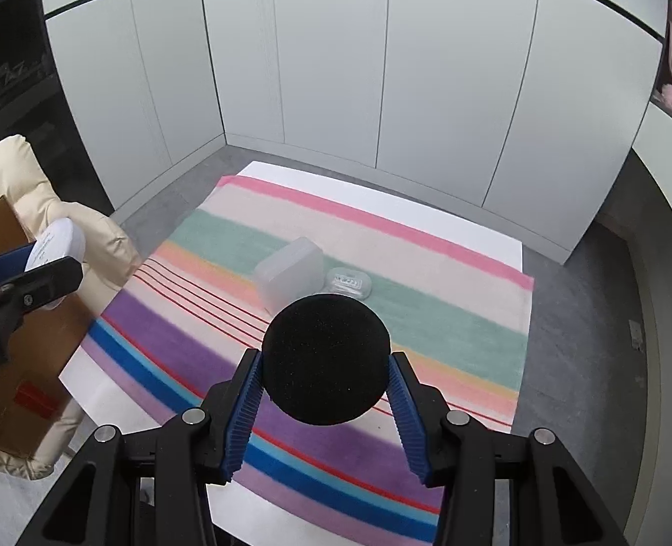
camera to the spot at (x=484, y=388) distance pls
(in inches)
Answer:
about 12.3 in
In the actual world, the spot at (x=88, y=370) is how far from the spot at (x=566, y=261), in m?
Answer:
about 1.555 m
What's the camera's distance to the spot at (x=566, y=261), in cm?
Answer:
about 106.8 cm
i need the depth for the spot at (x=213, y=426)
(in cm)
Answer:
about 7.0 cm
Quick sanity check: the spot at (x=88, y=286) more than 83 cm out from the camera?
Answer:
nope
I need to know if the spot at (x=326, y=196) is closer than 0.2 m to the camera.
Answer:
nope
